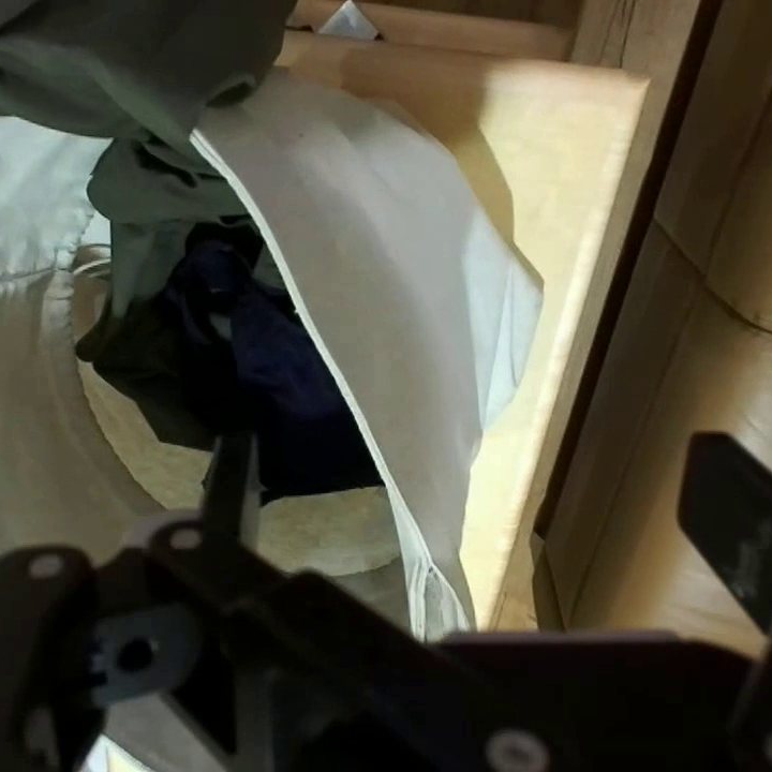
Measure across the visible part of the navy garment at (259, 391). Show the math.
Actual size ≈ 24.2 cm
Edges: (186, 255), (314, 493)
Apparent size = √((314 - 186)² + (493 - 255)²) = 270 px
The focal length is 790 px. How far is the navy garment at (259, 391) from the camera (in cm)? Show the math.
Distance from the camera = focal length · actual size / apparent size = 790 · 24.2 / 270 = 70.8 cm
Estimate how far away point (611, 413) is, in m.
1.122
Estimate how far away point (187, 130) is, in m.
0.347
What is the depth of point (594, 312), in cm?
123.4
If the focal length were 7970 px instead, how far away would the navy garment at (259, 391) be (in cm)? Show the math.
Distance from the camera = focal length · actual size / apparent size = 7970 · 24.2 / 270 = 714.3 cm
